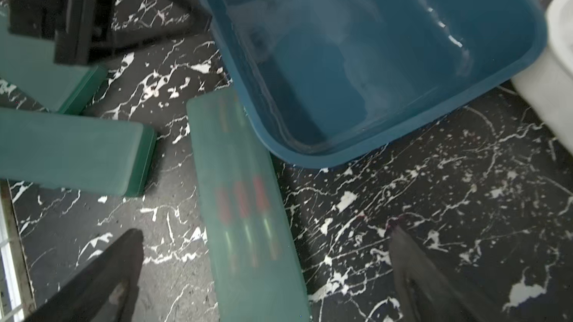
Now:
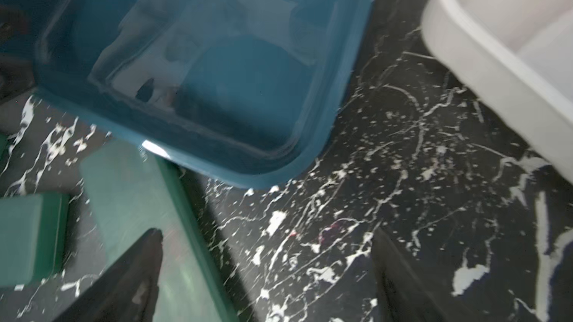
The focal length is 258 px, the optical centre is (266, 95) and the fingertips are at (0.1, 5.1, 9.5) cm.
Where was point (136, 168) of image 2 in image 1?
[233, 120]
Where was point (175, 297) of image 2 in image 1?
[253, 239]
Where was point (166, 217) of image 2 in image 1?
[255, 170]
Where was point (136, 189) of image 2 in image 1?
[231, 138]
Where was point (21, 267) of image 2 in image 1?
[115, 181]
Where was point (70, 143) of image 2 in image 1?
[164, 89]
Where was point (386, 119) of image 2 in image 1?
[462, 136]
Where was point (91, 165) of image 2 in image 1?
[195, 107]
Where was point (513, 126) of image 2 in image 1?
out of view
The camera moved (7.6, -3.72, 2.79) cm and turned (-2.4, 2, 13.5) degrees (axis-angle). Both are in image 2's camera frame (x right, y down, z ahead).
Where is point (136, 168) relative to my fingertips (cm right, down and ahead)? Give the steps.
In image 1: (233, 120)
Lens distortion: small
With the camera's turn undone = (233, 120) rotated by (2.4, -2, -13.5) degrees = (230, 117)
Parallax in x = 230 - 136 = 94 px
Pixels from centre = 230 - 266 = -36 px
Depth = (focal length * move right - pixels from centre * move ahead) / parallax = (258 * 7.6 - (-36) * 2.79) / 94 = (1960.8 - (-100.44)) / 94 = 2061.24 / 94 = 21.9 cm
Right of the camera ~ -11.0 cm
Down from the camera ~ 5.8 cm
From the fingertips = (right, down, depth) - fingertips = (-11.0, 5.8, 21.9) - (0.1, 5.1, 9.5) = (-11.1, 0.7, 12.4) cm
Between the fingers? no
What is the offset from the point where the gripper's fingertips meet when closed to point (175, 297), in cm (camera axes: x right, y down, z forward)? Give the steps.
In image 1: (253, 239)
Lens distortion: small
With the camera's turn undone = (253, 239) rotated by (2.4, -2, -13.5) degrees = (276, 225)
Parallax in x = 276 - 175 = 101 px
Pixels from centre = 276 - 266 = 10 px
Depth = (focal length * move right - pixels from centre * move ahead) / parallax = (258 * 7.6 - 10 * 2.79) / 101 = (1960.8 - 27.9) / 101 = 1932.9 / 101 = 19.1 cm
Right of the camera ~ -6.7 cm
Down from the camera ~ 14.0 cm
From the fingertips = (right, down, depth) - fingertips = (-6.7, 14.0, 19.1) - (0.1, 5.1, 9.5) = (-6.8, 8.9, 9.6) cm
Between the fingers? no
